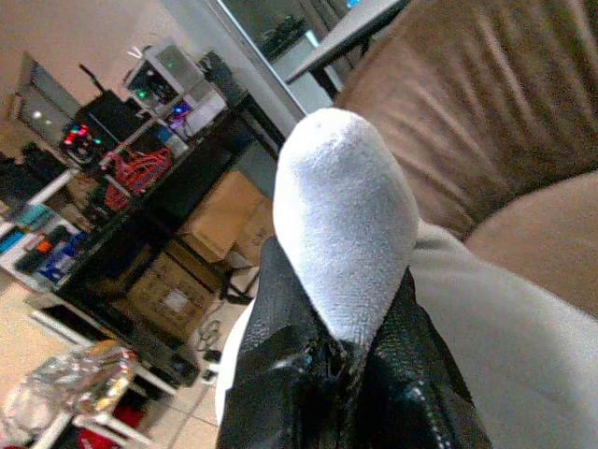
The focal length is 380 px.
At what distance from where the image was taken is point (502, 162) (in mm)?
622

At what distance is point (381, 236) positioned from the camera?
6.4cm

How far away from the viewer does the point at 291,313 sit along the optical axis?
0.063 m

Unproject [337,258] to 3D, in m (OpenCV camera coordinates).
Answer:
(0.007, 0.006, 0.064)

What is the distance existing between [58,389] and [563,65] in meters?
1.782

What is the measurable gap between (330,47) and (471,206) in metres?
0.542

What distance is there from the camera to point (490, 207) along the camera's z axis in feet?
2.154

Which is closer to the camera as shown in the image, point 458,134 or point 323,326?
point 323,326

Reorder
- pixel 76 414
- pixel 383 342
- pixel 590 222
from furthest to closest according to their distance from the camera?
pixel 76 414
pixel 590 222
pixel 383 342

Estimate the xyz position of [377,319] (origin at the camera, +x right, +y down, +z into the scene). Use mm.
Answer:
(13, 16, 62)

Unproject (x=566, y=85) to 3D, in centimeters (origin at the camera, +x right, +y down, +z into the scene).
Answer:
(38.4, -19.3, 53.9)

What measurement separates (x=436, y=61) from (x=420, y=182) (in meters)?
0.198

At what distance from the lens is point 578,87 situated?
532 mm

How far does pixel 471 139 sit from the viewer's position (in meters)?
0.619

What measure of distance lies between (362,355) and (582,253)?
0.547 meters

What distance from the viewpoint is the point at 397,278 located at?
6.5cm

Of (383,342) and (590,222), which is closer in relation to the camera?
(383,342)

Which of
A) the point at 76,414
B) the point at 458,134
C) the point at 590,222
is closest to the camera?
the point at 590,222

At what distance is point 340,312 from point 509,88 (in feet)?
2.098

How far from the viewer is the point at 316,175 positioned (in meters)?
0.064

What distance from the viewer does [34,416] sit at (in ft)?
4.607

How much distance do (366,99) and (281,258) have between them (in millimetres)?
617

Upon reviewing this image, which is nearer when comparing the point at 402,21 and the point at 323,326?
the point at 323,326
